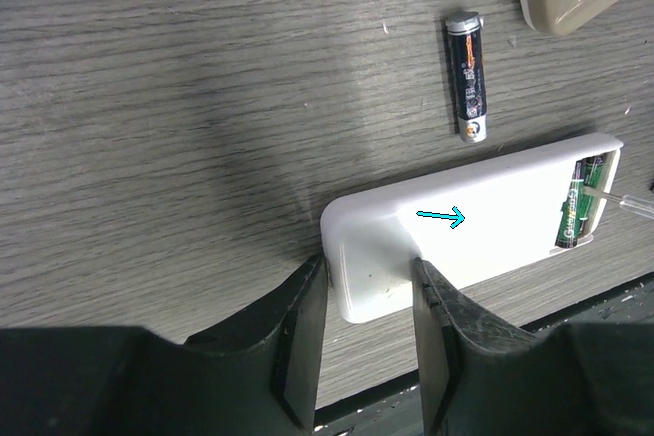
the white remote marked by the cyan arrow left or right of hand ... right
